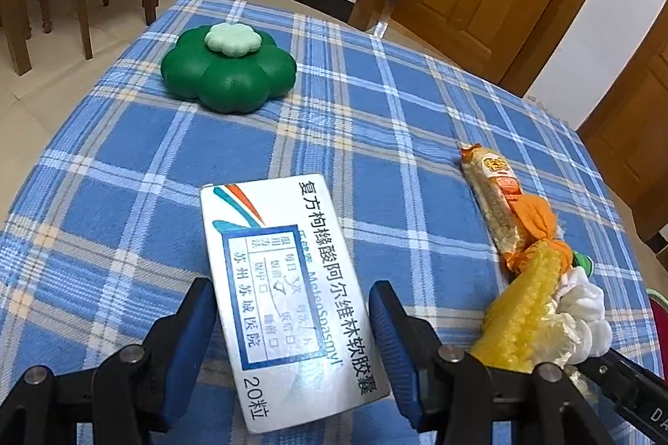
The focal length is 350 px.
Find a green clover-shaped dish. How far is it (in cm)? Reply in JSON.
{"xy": [226, 84], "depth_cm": 20.4}
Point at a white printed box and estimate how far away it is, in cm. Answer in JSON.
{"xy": [295, 324], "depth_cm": 10.6}
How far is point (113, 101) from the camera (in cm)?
20.3
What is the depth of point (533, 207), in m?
0.197
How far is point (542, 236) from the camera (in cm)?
18.6
